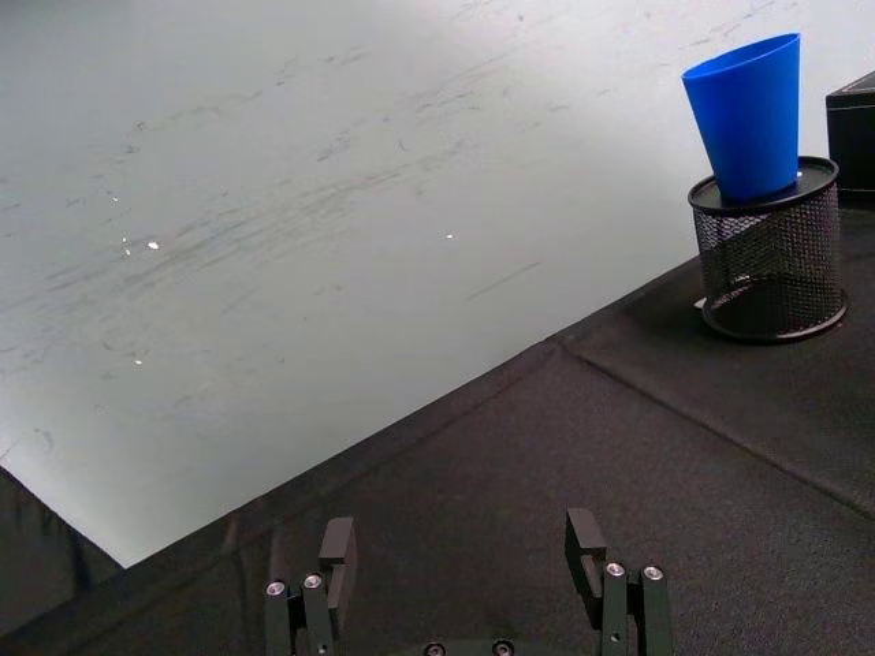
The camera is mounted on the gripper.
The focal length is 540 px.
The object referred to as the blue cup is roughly 9.3 cm long.
